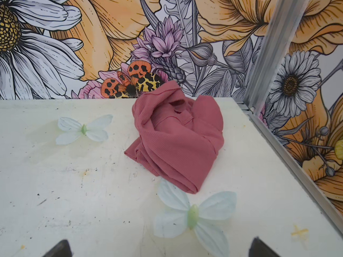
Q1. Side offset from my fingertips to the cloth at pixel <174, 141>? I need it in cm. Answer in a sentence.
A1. Seen from the wrist camera, the cloth at pixel <174, 141> is offset from the fingertips by 2.1 centimeters to the right.

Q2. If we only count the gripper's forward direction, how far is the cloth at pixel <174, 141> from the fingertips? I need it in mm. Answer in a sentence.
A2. The cloth at pixel <174, 141> lies ahead of the gripper tips, along the gripper axis, by 135 millimeters.

